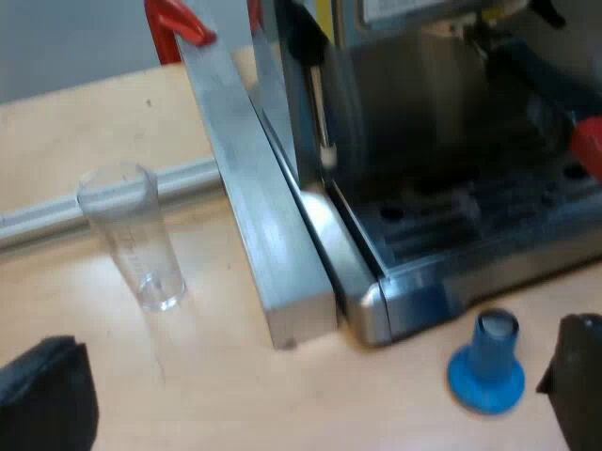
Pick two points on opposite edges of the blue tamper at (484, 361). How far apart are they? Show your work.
True size ≈ 4.5 cm
Edge pixels: (450, 361), (516, 361)
Size in the image = 516 - 450 = 66 px
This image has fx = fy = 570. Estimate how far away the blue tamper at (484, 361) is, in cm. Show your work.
Depth = focal length · true size / size in the image = 570 · 4.5 / 66 = 38.9 cm
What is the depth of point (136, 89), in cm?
72.5
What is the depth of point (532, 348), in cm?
41.3
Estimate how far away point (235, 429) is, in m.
0.40
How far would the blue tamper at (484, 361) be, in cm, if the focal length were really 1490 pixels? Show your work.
Depth = focal length · true size / size in the image = 1490 · 4.5 / 66 = 101.6 cm
